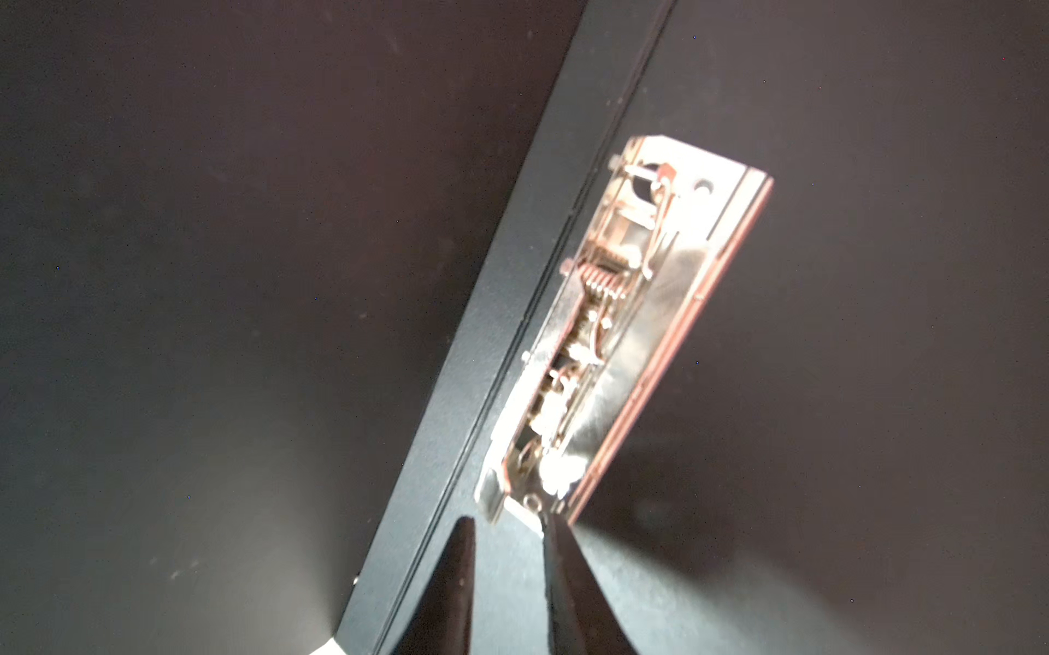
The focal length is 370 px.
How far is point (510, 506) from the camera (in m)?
0.107
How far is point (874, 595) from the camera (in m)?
0.077
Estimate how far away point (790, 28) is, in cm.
7.2
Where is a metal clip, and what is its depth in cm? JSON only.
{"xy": [683, 201], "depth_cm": 8.2}
